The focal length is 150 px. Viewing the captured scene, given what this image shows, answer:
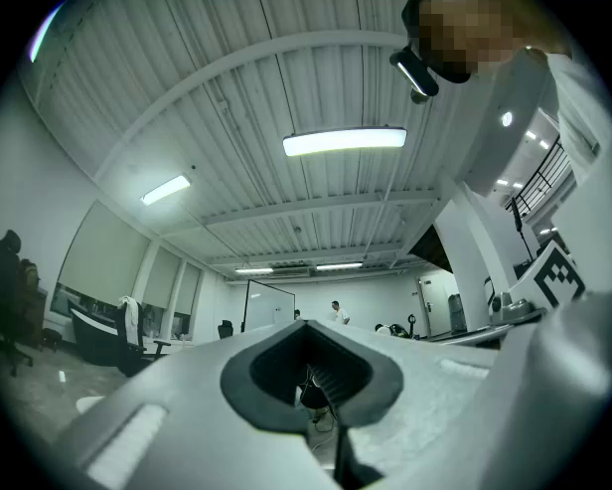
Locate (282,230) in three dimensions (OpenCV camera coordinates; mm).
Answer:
(-459, -294, 2913)

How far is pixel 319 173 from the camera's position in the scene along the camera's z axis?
1.82 meters

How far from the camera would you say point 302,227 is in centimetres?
284.3

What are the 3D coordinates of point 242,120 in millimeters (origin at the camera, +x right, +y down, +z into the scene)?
(-632, -1256, 1184)

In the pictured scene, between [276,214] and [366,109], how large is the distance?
1.73 m

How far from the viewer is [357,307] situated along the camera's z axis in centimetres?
410.9

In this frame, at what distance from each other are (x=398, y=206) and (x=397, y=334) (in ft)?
7.59

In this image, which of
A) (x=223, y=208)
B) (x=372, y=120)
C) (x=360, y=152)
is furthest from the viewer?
(x=223, y=208)

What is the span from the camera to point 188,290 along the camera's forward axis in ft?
11.14

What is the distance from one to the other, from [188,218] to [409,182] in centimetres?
389.9

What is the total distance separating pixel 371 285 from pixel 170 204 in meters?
5.34

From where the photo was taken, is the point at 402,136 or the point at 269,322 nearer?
the point at 402,136

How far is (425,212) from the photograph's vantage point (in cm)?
218.0

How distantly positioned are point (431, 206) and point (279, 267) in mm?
3896

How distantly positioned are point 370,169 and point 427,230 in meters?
1.97

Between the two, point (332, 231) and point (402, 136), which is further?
point (332, 231)

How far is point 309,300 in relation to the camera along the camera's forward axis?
4405 millimetres

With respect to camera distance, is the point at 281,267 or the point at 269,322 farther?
the point at 281,267

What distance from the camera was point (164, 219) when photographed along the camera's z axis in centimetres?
238.7

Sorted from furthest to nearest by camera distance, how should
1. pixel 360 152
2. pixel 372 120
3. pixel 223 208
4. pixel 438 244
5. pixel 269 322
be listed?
1. pixel 438 244
2. pixel 223 208
3. pixel 269 322
4. pixel 360 152
5. pixel 372 120

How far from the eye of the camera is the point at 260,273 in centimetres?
470.0

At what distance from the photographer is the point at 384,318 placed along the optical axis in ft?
12.60

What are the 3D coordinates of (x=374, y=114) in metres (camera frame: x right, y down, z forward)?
(0.690, -1.312, 1.151)
